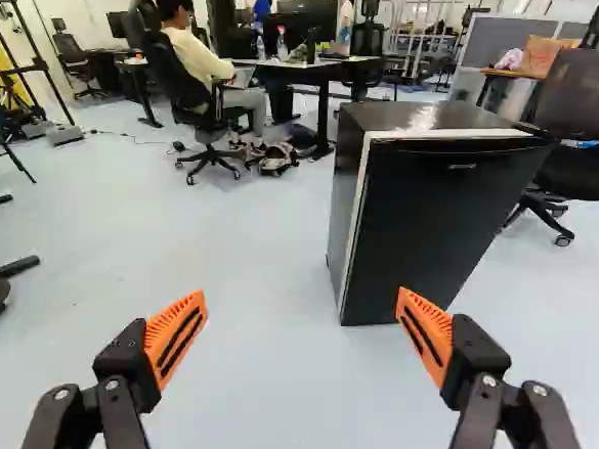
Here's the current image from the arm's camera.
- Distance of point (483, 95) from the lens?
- It's 2.840 meters away.
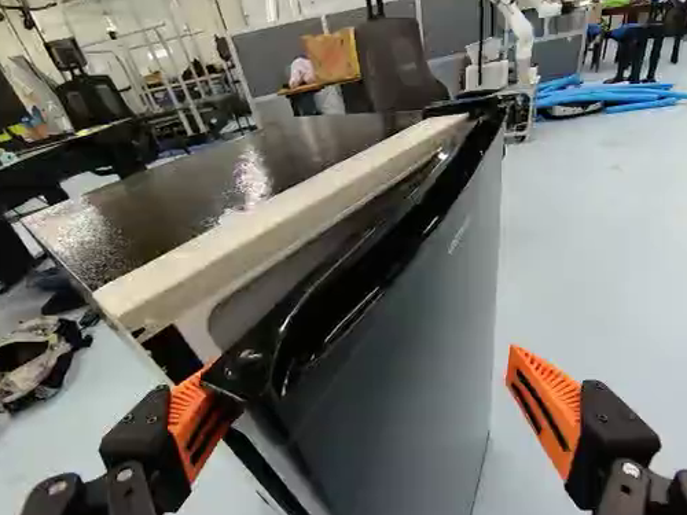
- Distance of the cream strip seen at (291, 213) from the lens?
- It's 0.247 meters away.
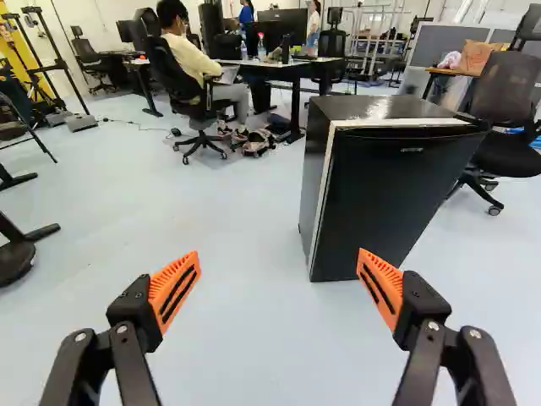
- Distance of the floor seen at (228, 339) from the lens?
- It's 0.861 meters away.
